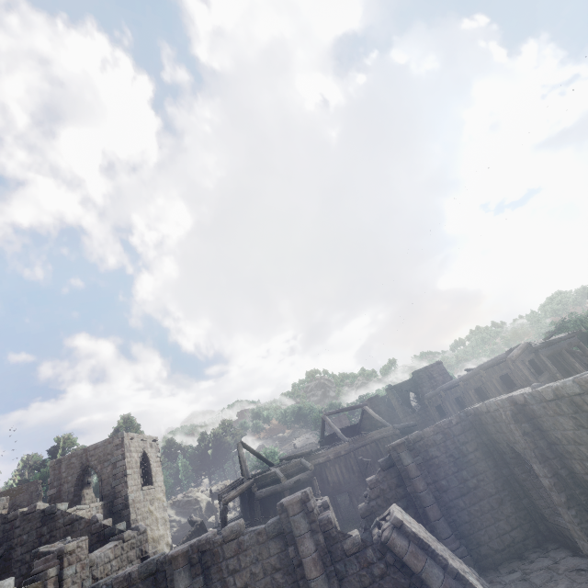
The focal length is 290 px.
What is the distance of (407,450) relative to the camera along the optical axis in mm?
15633

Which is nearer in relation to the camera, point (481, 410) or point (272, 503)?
point (481, 410)

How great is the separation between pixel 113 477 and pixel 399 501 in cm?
2137

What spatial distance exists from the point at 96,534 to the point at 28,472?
50341 millimetres

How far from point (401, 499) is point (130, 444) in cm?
2181

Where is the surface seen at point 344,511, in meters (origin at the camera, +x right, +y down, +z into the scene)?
(4.61, 19.99, 27.05)

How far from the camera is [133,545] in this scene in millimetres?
15477

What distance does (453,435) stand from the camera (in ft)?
52.3

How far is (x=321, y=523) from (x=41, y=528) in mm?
17315

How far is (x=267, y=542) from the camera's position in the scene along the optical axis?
11.1 meters

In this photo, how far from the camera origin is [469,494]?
14703 mm

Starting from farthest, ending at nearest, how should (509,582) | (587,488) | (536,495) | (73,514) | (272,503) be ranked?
(272,503)
(73,514)
(536,495)
(509,582)
(587,488)

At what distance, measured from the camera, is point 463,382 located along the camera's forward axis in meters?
21.6

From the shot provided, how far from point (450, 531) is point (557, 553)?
3972mm

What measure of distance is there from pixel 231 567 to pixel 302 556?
2.86 meters

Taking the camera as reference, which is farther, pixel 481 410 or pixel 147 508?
pixel 147 508

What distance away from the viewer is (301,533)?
10.6 meters

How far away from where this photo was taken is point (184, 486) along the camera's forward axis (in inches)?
2532

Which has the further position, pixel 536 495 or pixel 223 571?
pixel 536 495

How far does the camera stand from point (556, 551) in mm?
12461

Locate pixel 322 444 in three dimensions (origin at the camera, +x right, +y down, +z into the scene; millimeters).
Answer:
(3202, 17164, 33594)

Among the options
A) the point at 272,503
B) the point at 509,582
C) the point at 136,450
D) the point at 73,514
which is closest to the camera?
the point at 509,582

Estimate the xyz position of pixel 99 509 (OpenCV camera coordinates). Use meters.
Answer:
(-13.77, 15.26, 20.83)
